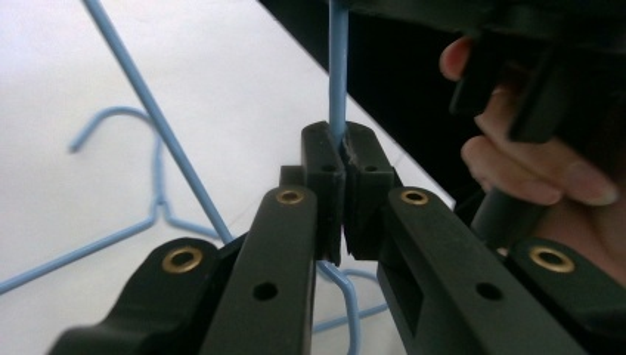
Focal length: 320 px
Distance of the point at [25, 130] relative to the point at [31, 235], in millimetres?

75

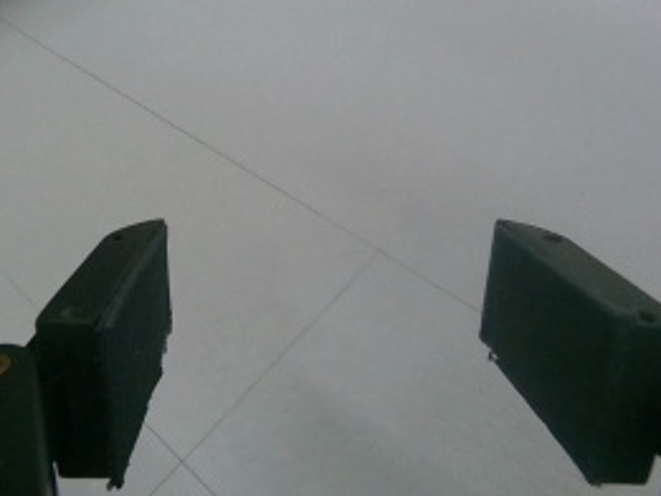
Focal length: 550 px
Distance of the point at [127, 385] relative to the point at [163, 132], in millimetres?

177

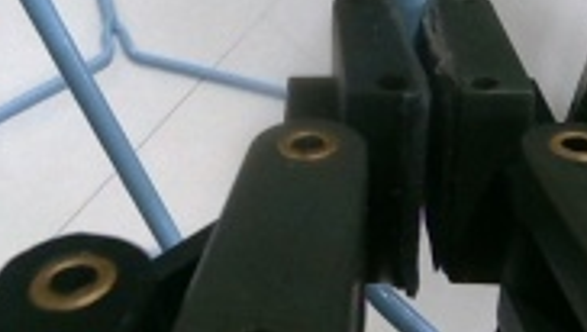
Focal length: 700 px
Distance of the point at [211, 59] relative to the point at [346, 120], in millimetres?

282

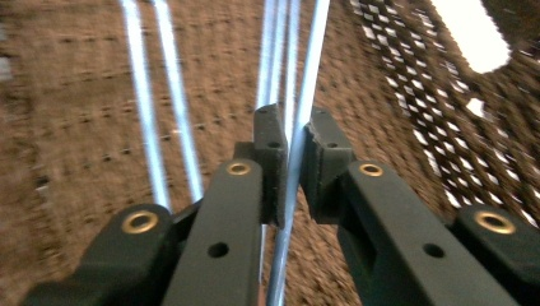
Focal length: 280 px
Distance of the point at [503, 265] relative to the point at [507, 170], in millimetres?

158

